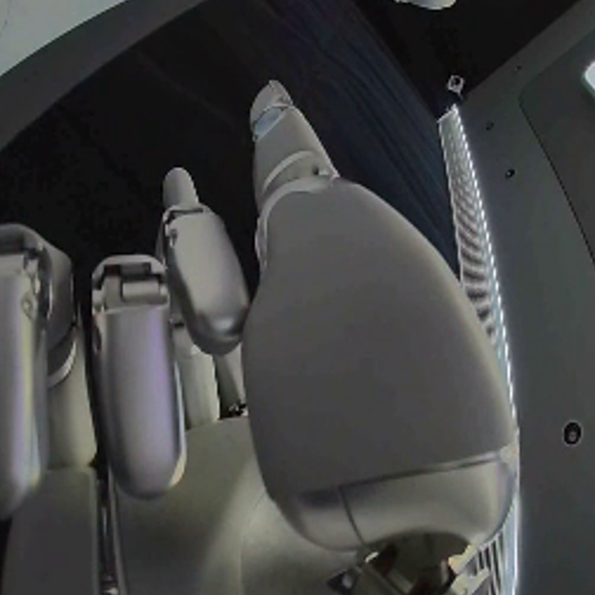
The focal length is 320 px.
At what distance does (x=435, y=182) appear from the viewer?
2.539 meters

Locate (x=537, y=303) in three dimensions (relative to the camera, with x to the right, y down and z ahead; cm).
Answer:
(151.7, 9.0, 171.8)

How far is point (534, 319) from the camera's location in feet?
5.571

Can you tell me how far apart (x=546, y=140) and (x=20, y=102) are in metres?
3.002

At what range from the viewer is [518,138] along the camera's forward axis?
2.245m

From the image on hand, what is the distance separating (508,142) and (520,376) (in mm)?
1677

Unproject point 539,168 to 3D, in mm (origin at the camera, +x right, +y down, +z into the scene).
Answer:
(1897, -703, 1979)

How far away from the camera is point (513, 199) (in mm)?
2133

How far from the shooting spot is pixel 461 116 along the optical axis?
298.8 cm

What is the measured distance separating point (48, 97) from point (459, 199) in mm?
3017

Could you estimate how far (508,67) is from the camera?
8.413ft

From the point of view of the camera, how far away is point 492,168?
7.897ft

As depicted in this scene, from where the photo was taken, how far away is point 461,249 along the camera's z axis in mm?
2430

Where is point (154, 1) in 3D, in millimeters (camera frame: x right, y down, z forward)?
(-192, -317, 320)

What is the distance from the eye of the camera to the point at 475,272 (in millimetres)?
2237
